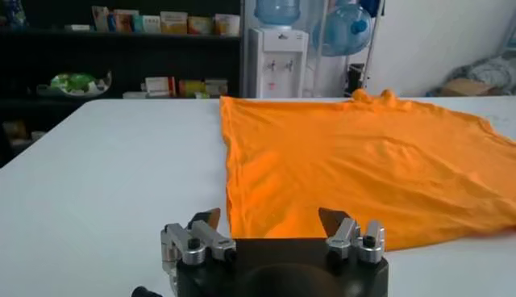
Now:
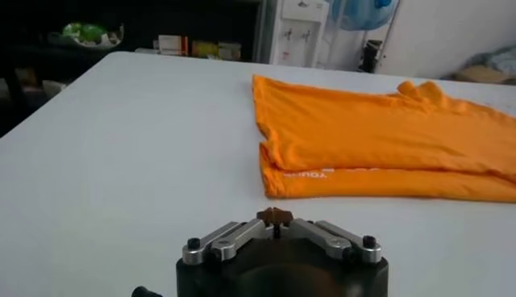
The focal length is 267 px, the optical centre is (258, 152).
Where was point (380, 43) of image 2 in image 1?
[362, 65]
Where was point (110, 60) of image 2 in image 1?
[86, 109]
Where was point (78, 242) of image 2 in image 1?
out of view
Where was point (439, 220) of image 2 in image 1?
[443, 256]
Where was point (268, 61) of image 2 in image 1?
[254, 93]
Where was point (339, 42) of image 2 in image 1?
[323, 68]
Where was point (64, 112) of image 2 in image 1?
[28, 170]
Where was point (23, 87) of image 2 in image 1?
[12, 140]
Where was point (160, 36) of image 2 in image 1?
[146, 79]
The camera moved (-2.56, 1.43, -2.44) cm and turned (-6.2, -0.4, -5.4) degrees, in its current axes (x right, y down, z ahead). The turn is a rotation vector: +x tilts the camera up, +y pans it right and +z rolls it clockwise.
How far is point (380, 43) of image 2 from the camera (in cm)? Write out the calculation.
Same point in image 1: (362, 65)
Lens distortion: small
Without the rotation = (362, 65) rotated by (6.2, 0.4, 5.4) degrees = (378, 42)
Parallax in x = 378 - 380 = -2 px, too small to triangulate
Estimated depth: about 183.0 cm
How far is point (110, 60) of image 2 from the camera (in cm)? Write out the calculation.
Same point in image 1: (86, 109)
Lens distortion: small
Without the rotation = (86, 109) rotated by (6.2, 0.4, 5.4) degrees = (90, 63)
Parallax in x = 90 - 110 = -20 px
Pixels from centre = 90 - 258 = -168 px
Depth = (focal length * move right - pixels from centre * move ahead) / parallax = (267 * (-2.56) - (-168) * (-2.44)) / (-20) = (-683.52 - 409.92) / (-20) = -1093.44 / (-20) = 54.7 cm
